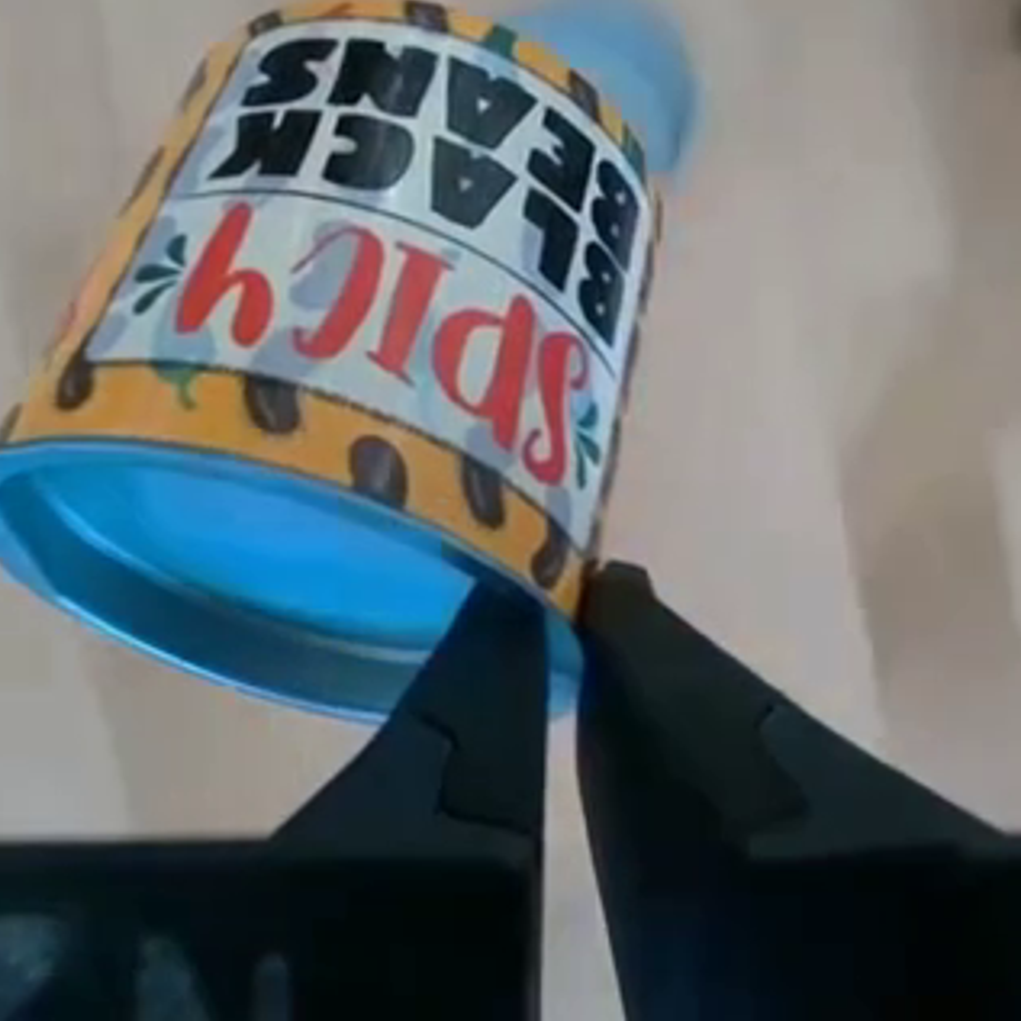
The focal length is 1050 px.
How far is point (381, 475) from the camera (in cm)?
8.4
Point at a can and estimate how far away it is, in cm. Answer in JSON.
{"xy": [307, 439], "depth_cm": 8.4}
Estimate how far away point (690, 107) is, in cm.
28.2
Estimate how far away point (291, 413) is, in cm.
8.4
